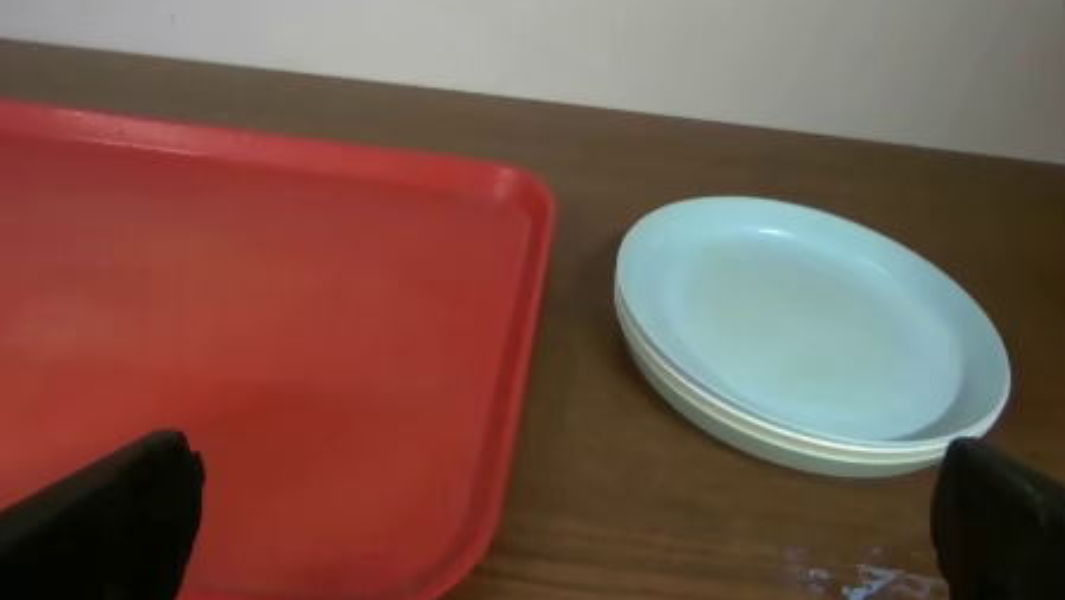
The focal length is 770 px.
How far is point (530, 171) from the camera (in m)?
0.525
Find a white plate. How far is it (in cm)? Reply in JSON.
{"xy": [798, 314], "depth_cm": 40.6}
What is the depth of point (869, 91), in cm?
60.6
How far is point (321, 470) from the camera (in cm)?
30.0
